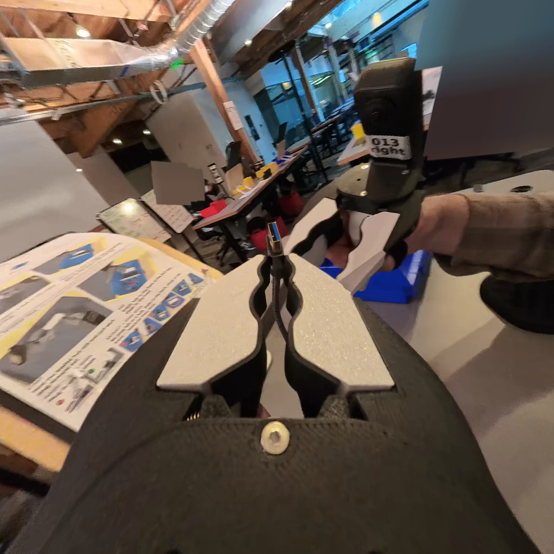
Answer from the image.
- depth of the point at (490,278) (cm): 36.8
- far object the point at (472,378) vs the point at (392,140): point at (472,378)
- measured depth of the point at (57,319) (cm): 34.0
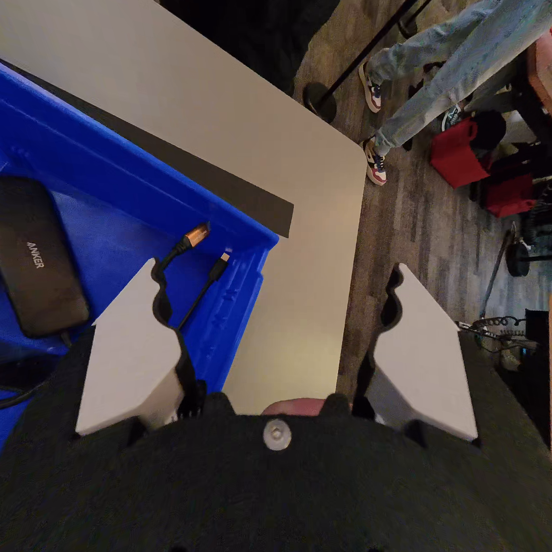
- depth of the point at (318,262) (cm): 32.0
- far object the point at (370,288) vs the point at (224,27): point at (370,288)
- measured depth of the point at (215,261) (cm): 24.9
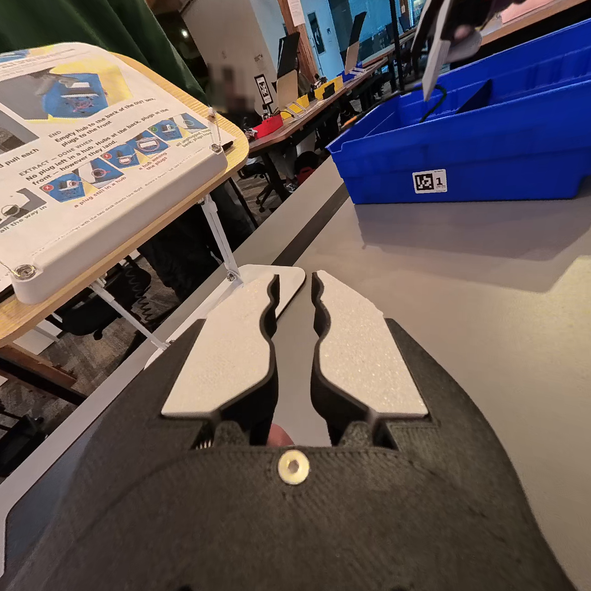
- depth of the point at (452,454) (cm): 5.4
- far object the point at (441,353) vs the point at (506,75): point at (506,75)
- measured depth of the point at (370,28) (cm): 450.1
